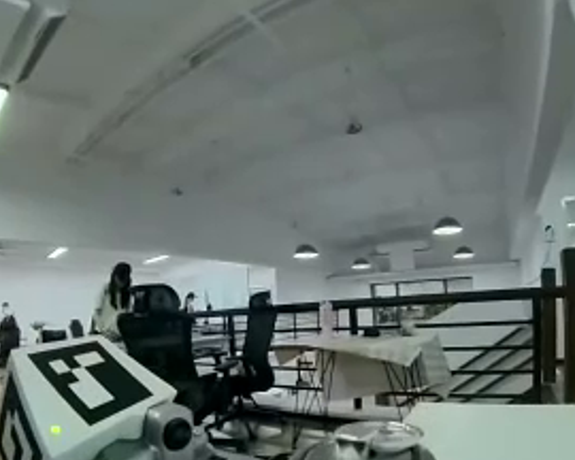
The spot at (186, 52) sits 3.20 m from the camera.
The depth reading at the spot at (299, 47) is 3.43 m.
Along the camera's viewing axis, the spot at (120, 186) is 5.45 m out.
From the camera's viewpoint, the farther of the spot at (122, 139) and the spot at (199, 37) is the spot at (122, 139).
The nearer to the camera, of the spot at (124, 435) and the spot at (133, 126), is the spot at (124, 435).
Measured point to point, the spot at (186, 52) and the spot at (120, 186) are 3.00 m apart.
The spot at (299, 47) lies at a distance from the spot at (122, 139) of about 2.91 m.
